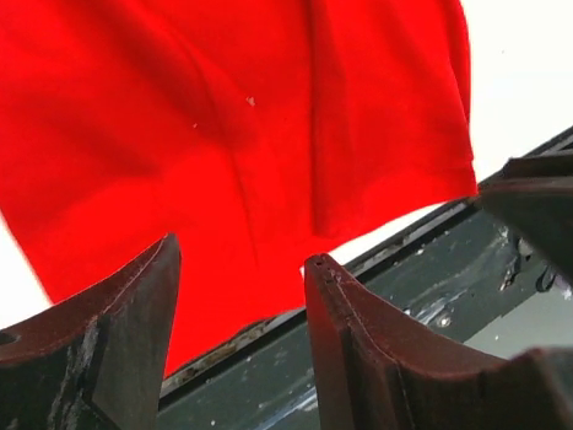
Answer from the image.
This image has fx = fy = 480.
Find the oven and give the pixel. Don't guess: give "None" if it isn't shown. None
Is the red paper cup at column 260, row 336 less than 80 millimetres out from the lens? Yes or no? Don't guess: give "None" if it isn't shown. None
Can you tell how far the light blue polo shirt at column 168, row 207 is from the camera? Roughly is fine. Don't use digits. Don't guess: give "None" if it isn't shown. None
